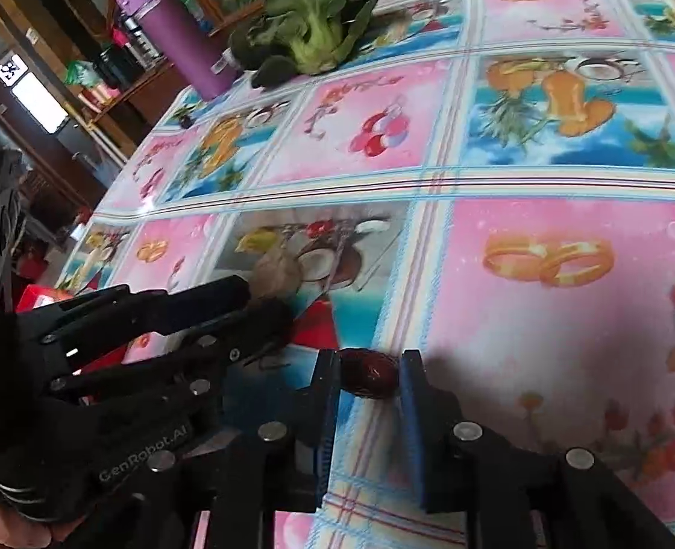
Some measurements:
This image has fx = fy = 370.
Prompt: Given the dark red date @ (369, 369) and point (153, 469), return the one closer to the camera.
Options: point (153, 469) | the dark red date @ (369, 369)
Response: point (153, 469)

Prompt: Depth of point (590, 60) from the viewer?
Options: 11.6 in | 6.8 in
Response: 6.8 in

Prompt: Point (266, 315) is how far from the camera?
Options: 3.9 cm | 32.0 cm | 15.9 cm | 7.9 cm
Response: 15.9 cm

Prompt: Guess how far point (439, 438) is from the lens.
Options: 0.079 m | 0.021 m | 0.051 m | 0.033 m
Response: 0.079 m

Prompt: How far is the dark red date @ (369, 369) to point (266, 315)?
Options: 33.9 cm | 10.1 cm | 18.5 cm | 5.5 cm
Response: 5.5 cm

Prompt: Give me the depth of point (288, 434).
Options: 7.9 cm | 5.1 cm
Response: 7.9 cm

